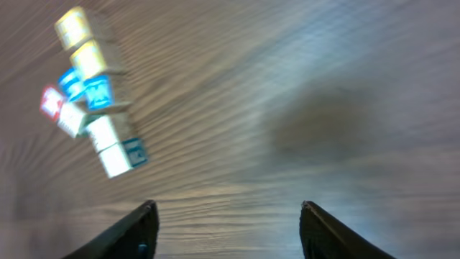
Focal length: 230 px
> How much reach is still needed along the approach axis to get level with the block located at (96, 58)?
The block located at (96, 58): 160 millimeters.
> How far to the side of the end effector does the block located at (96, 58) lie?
I'd say 128 millimeters left.
